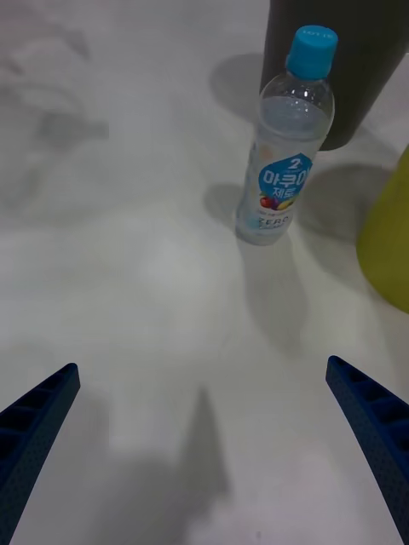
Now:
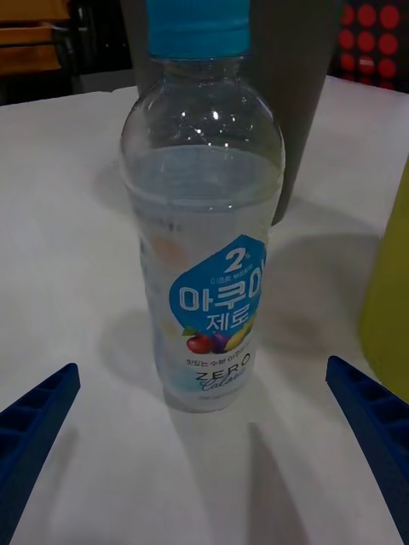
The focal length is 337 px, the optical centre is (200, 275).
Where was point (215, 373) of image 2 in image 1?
[268, 220]
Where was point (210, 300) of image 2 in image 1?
[278, 180]
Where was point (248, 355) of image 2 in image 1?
[287, 217]
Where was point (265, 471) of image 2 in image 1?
[278, 277]
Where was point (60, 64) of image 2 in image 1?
out of view
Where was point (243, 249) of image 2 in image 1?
[299, 160]
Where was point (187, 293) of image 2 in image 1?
[268, 173]
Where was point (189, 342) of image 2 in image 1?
[261, 199]
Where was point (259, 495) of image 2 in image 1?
[272, 285]
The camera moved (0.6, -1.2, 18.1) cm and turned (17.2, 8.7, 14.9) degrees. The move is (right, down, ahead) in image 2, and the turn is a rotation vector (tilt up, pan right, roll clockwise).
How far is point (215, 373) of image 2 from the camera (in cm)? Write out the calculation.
Match in image 1: (268, 220)
Lens distortion: small
Corrected for the turn = (268, 220) rotated by (-17.2, -8.7, -14.9) degrees = (213, 312)
Parallax in y = 312 − 373 = -61 px
Pixels from centre = 312 − 275 = 37 px
Depth = (focal length × move down − pixels from centre × move ahead) ÷ parallax = (337 × (-1.2) − 37 × 18.1) ÷ (-61) = (-404.4 − 669.7) ÷ (-61) = -1074.1 ÷ (-61) = 17.6 cm
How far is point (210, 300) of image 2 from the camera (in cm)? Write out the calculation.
Match in image 1: (278, 180)
Lens distortion: small
Corrected for the turn = (278, 180) rotated by (-17.2, -8.7, -14.9) degrees = (211, 274)
Parallax in y = 274 − 300 = -26 px
Pixels from centre = 274 − 275 = -1 px
Depth = (focal length × move down − pixels from centre × move ahead) ÷ parallax = (337 × (-1.2) − (-1) × 18.1) ÷ (-26) = (-404.4 − (-18.1)) ÷ (-26) = -386.3 ÷ (-26) = 14.9 cm
